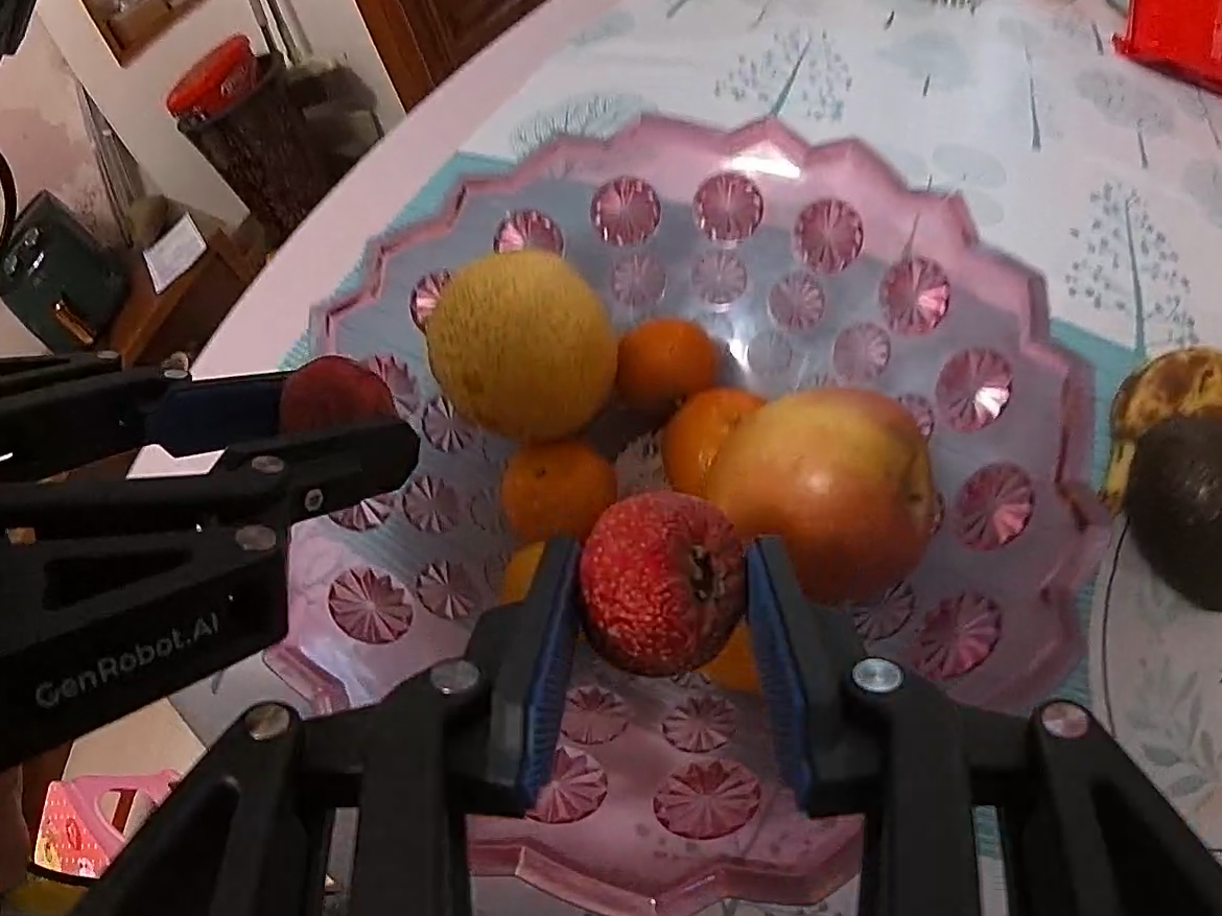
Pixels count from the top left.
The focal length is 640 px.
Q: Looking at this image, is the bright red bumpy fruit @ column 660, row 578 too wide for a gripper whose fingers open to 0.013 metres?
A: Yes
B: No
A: A
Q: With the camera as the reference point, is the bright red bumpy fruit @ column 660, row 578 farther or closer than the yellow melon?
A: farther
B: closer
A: B
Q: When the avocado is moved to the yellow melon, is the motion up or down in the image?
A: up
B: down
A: A
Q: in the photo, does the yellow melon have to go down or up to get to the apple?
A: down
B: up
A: A
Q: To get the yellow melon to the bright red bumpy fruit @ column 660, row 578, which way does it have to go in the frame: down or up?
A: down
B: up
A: A
